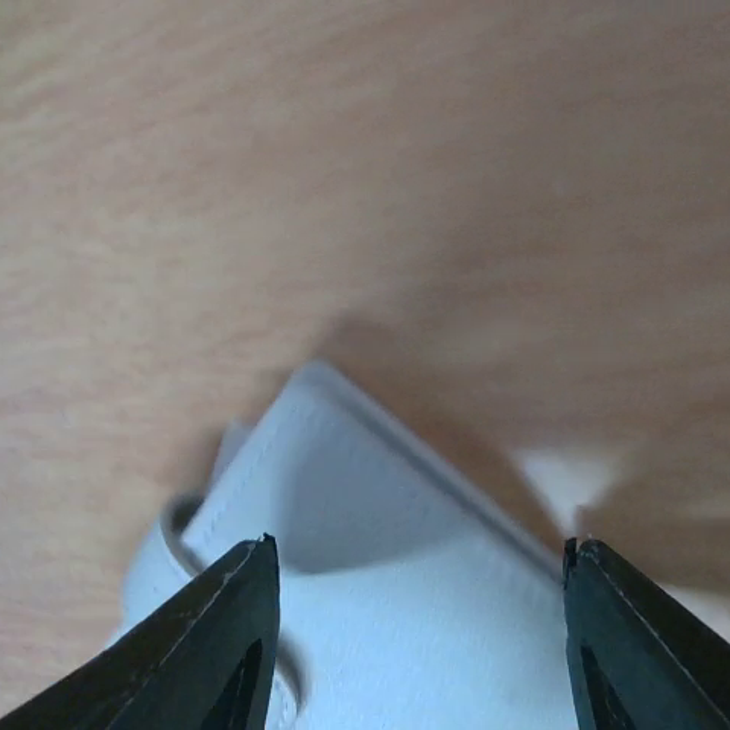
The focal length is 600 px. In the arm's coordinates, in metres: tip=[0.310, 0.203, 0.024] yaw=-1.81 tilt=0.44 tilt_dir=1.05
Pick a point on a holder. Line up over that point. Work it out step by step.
Holder: at (393, 624)
Where the gripper would land: (439, 545)
Gap right in the image ≈ -0.008 m
Gap up in the image ≈ -0.017 m
Image right, in the arm's axes = (cos(yaw), sin(yaw)) = (cos(-1.81), sin(-1.81)) = (-0.237, -0.972)
Image up, in the arm's axes = (-sin(yaw), cos(yaw)) = (0.972, -0.237)
Move = gap right * image right + gap up * image up = -0.008 * (-0.237, -0.972) + (-0.017) * (0.972, -0.237) = (-0.015, 0.012) m
Goal = tip + move = (0.310, 0.203) + (-0.015, 0.012) = (0.295, 0.215) m
Length of the move = sqrt((-0.015)^2 + 0.012^2) = 0.019 m
Lined up before the move (within 0.02 m)? 0.019 < 0.02, so yes
